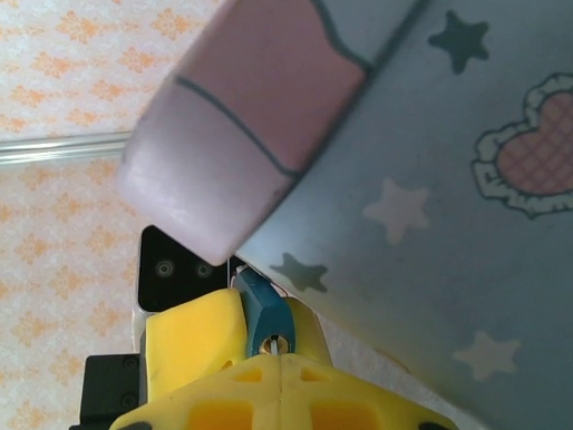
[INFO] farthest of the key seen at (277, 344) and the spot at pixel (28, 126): the spot at pixel (28, 126)
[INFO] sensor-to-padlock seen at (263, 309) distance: 108 millimeters
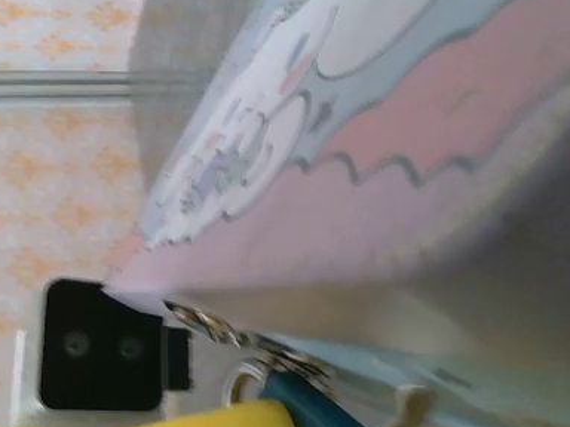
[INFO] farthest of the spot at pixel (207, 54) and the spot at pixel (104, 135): the spot at pixel (104, 135)
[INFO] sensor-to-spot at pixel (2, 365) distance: 679 millimeters
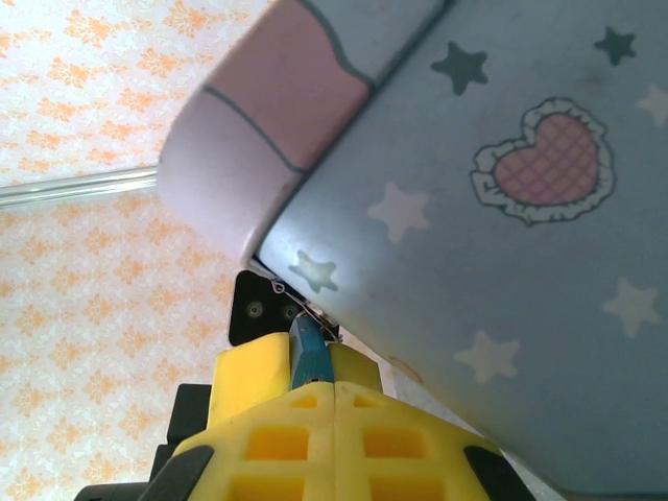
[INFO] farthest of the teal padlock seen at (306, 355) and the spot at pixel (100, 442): the spot at pixel (100, 442)
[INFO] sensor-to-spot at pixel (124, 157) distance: 792 millimeters
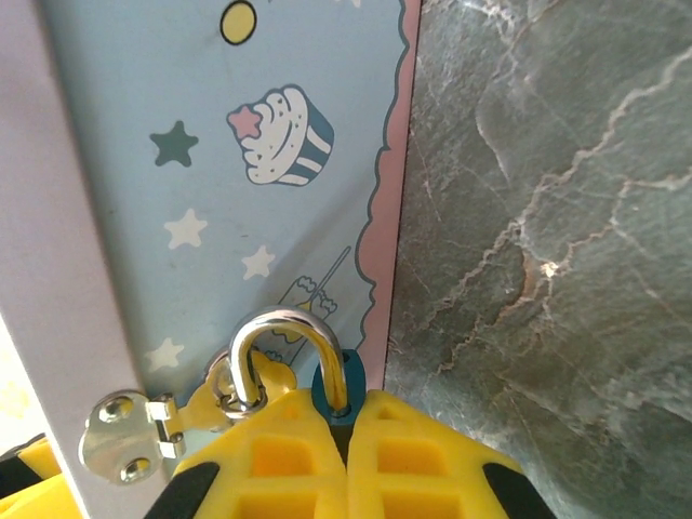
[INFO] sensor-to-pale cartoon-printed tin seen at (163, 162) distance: 64 millimeters
